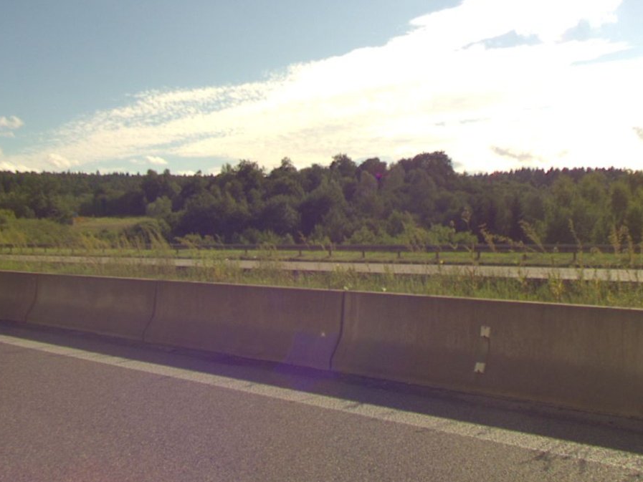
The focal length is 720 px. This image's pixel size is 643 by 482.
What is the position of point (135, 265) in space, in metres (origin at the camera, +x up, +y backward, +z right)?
(-0.42, -12.91, -3.35)

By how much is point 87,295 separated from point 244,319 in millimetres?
3702

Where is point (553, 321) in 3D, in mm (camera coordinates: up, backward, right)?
(-682, -6294, 2033)

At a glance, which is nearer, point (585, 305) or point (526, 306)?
point (526, 306)

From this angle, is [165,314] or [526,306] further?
[165,314]

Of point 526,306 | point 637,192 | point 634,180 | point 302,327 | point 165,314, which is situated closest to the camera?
point 526,306

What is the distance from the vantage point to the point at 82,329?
36.3 ft

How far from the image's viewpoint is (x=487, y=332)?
21.9 feet

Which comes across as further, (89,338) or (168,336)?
(89,338)

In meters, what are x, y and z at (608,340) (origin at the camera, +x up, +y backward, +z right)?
(-0.81, -5.99, 2.40)

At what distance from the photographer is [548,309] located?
6321 millimetres

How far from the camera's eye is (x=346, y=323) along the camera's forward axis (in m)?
7.83

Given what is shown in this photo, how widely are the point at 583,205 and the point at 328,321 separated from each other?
71.1 metres

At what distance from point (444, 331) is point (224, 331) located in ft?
10.6

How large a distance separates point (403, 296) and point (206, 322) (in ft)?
9.65

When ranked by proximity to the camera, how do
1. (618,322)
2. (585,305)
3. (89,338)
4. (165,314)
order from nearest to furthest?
(618,322), (585,305), (165,314), (89,338)

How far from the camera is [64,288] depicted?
1179cm

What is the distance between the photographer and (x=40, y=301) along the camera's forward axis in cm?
1231

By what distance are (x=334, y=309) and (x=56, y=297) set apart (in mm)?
6083

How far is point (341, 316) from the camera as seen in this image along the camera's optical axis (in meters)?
7.85

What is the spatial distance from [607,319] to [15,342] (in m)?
8.05

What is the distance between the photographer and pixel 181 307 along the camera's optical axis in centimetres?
972

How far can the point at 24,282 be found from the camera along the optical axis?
504 inches
